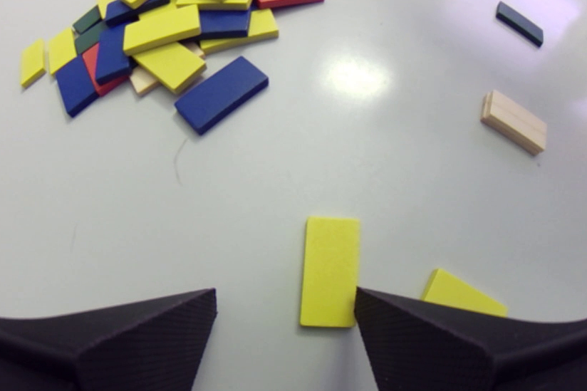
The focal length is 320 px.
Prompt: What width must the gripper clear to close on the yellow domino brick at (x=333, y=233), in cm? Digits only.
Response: 2.1

